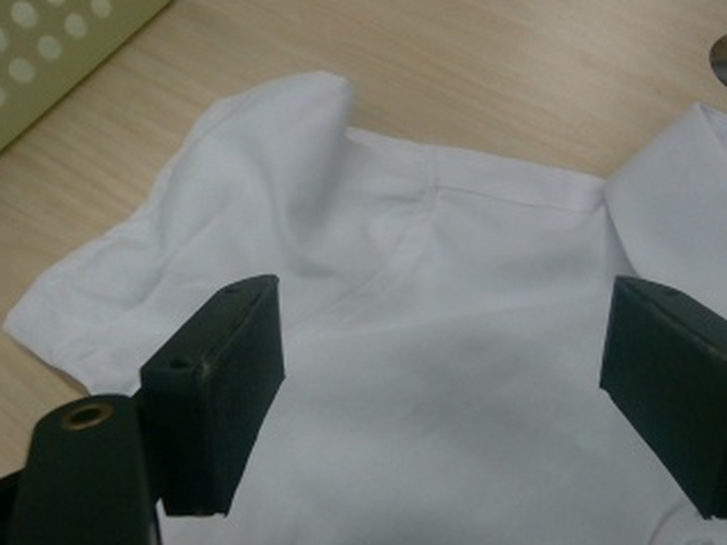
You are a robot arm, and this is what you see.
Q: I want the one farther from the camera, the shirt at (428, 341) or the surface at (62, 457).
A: the shirt at (428, 341)
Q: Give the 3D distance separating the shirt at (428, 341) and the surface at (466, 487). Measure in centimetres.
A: 4.8 cm
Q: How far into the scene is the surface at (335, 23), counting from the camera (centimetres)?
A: 24.4 cm
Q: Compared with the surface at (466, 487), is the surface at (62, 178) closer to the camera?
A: no
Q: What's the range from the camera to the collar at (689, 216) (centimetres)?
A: 15.7 cm
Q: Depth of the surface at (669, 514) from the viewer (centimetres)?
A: 14.7 cm
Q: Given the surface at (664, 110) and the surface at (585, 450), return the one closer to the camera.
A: the surface at (585, 450)
